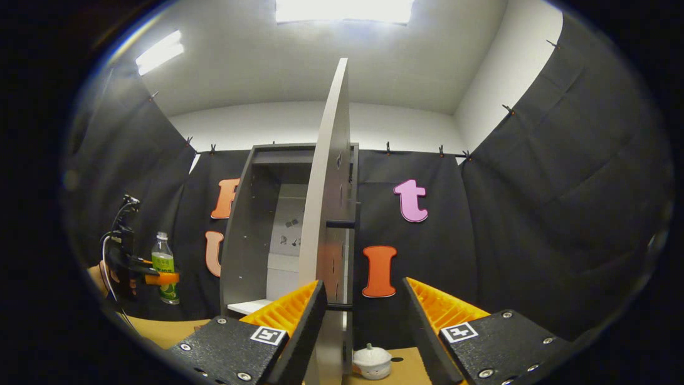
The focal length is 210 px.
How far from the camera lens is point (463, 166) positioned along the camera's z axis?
1.04 meters

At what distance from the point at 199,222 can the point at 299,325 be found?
1065 mm

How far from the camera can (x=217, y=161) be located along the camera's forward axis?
1002 millimetres

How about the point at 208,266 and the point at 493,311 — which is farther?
the point at 208,266

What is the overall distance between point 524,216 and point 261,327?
933mm

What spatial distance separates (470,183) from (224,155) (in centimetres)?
141.7

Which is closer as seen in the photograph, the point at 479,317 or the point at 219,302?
the point at 479,317

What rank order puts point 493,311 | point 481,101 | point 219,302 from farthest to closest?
1. point 481,101
2. point 219,302
3. point 493,311

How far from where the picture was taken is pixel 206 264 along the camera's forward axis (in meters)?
0.78

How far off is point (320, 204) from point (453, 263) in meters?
0.85

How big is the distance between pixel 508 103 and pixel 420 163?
1136 mm

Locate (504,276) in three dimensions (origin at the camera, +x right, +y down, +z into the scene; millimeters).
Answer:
(682, 418, 577)

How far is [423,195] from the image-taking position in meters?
0.92

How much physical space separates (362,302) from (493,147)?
105.7 centimetres

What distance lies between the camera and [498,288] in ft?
1.91

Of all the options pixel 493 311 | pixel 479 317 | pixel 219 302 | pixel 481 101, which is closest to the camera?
pixel 479 317

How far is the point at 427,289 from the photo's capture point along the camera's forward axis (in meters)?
0.10

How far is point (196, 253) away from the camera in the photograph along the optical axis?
2.579 feet

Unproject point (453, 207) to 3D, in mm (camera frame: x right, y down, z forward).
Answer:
(551, 86, 885)

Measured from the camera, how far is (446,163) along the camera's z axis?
1.02m

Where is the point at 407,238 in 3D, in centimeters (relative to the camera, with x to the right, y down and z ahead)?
(28.3, 23.0, 82.1)

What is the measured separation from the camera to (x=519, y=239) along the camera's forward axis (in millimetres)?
567

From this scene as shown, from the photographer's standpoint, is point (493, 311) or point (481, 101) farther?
point (481, 101)
